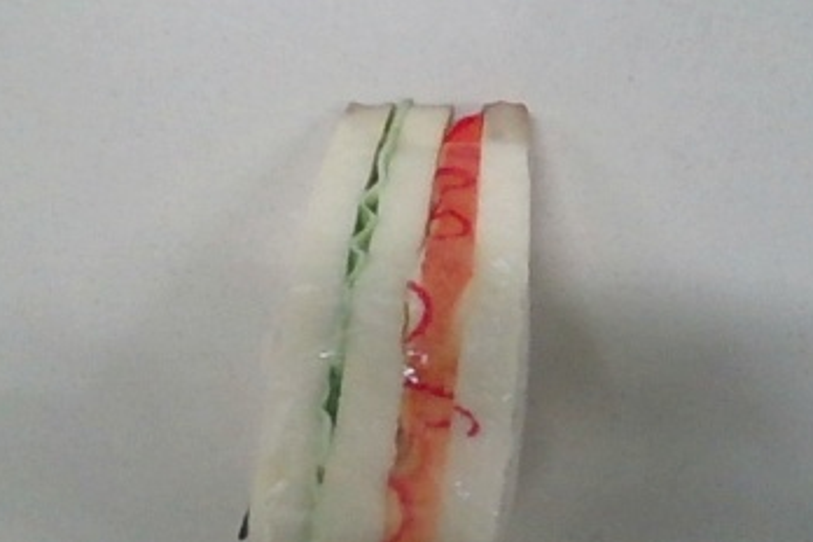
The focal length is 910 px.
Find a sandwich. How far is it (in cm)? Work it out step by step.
Position in the image: (393, 433)
Edges: (258, 454), (513, 488)
Span in pixels = √((513 − 258)² + (488 − 454)²) = 257 px
Physical span ≈ 4.8 cm
Depth = focal length × physical span / span in pixels = 910 × 4.8 / 257 = 17.0 cm
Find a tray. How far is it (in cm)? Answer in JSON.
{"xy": [26, 174], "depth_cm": 24.3}
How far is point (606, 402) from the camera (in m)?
0.243
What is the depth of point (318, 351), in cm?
17.7
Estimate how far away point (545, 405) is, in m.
0.245
